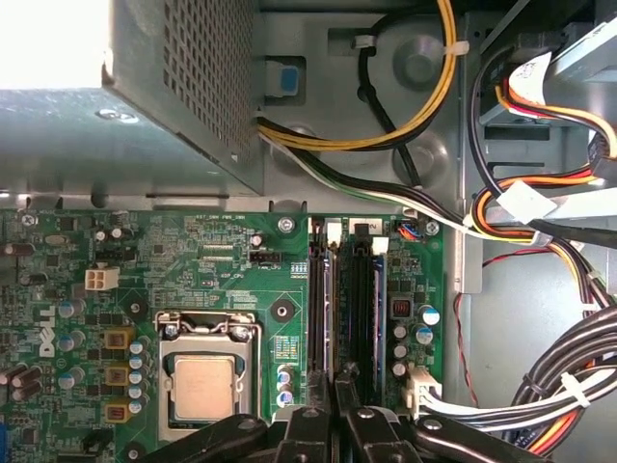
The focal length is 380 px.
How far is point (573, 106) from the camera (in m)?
0.159
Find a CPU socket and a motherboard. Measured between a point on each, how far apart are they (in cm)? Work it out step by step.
CPU socket: pixel (208, 349), depth ≈ 18.8 cm
Motherboard: pixel (152, 325), depth ≈ 19.2 cm
Difference in the image plane ≈ 3.1 cm
Depth difference = 19.2 - 18.8 = 0.4 cm
Distance = sqrt(difference in the image plane^2 + depth difference^2) = sqrt(3.1^2 + 0.4^2) = 3.1 cm
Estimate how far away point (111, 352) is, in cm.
19.2
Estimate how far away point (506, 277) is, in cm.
20.3
